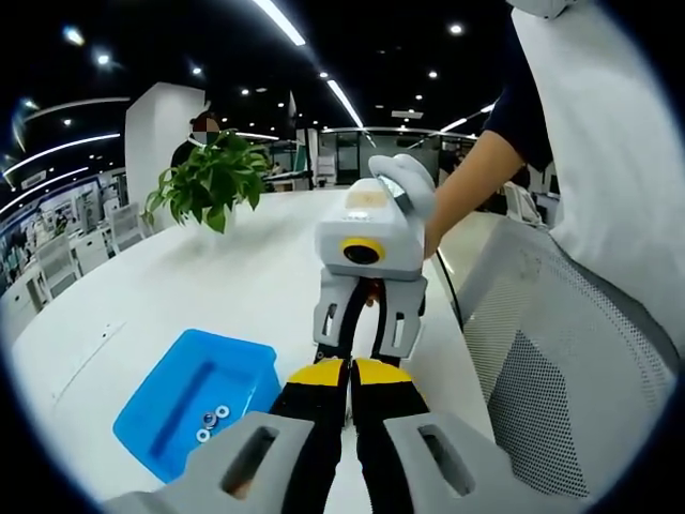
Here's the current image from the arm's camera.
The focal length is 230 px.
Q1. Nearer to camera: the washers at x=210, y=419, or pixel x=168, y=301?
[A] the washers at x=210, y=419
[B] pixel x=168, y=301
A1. A

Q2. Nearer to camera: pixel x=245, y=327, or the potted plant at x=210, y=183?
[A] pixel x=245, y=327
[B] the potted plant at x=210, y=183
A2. A

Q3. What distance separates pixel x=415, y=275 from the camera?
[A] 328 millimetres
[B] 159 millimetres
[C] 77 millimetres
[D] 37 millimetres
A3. B

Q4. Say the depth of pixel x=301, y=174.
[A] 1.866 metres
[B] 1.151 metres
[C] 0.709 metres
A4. A

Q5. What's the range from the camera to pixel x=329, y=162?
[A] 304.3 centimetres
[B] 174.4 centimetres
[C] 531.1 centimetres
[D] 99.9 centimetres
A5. C

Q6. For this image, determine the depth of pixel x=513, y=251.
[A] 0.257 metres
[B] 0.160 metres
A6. A

